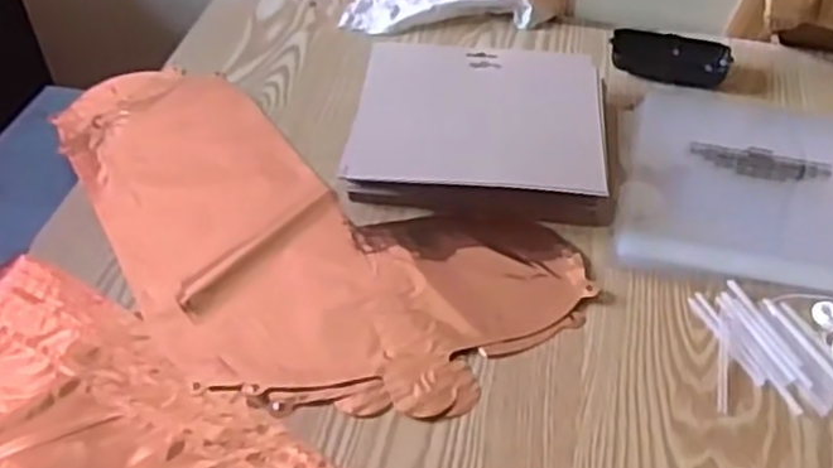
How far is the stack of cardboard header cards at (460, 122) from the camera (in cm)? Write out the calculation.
Edges: (346, 142), (610, 166)
Physical span ≈ 21.2 cm
Span in the image = √((610 − 346)² + (166 − 142)²) = 265 px
Focal length ≈ 860 px
Depth = focal length × physical span / span in the image = 860 × 21.2 / 265 = 68.8 cm
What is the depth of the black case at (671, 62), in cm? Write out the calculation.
Edges: (611, 48), (730, 69)
Physical span ≈ 11.0 cm
Span in the image = √((730 − 611)² + (69 − 48)²) = 121 px
Depth = focal length × physical span / span in the image = 860 × 11.0 / 121 = 78.2 cm
